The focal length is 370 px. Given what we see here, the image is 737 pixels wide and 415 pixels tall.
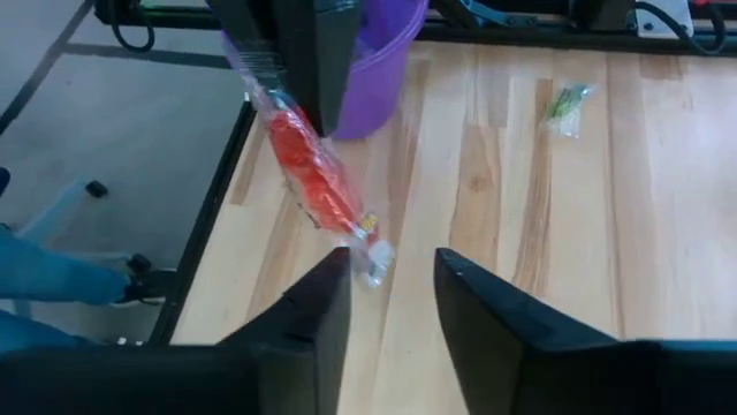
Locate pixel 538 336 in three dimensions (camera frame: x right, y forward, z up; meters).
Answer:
(0.028, 0.061, -0.021)

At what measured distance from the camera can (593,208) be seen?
33.6cm

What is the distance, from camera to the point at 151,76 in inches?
64.91

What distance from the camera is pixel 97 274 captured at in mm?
1062

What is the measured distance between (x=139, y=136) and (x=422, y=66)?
4.797ft

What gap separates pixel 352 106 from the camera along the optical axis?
1.056ft

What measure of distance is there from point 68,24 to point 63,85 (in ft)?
1.43

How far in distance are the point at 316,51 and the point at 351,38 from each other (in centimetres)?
1.5

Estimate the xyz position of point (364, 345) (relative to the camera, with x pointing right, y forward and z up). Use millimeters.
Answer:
(-1, 313, -116)

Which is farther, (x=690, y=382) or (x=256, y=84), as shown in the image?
(x=256, y=84)

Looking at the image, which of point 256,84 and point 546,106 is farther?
point 546,106

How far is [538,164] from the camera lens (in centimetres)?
36.1

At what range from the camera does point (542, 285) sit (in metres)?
0.32

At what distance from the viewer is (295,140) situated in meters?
0.10

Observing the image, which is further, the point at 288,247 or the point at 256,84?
the point at 288,247

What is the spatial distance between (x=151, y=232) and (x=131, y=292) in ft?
0.77

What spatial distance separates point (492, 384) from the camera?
0.07 m
